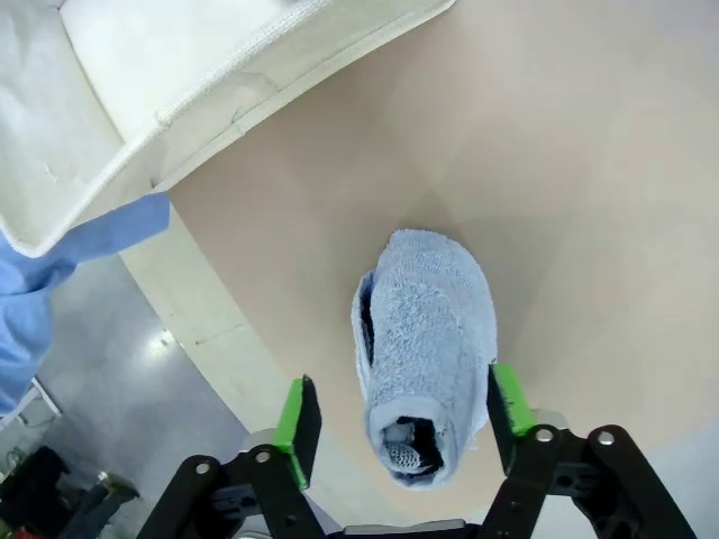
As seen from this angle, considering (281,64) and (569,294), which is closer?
(281,64)

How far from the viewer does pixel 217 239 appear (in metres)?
0.30

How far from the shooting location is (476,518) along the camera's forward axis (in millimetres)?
421

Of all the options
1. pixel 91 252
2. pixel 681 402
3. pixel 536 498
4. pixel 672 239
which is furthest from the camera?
pixel 91 252

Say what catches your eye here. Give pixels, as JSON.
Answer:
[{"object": "blue towel", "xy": [427, 338]}]

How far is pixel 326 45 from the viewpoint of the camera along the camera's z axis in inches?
6.92

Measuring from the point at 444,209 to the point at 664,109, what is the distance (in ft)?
0.59

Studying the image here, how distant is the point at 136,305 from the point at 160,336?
166 millimetres

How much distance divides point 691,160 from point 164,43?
1.286ft

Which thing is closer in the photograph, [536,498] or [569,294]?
[536,498]

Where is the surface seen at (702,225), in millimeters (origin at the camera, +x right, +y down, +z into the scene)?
(267, -39, 232)

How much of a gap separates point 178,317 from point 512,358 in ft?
4.83

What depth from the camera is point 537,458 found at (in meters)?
0.09

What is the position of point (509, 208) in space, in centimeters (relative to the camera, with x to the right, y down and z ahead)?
(10.2, -4.5, 26.0)

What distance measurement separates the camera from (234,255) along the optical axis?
1.014 ft

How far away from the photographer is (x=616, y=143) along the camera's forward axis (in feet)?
0.74

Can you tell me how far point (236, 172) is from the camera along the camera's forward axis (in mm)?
279

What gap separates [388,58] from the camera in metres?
0.23
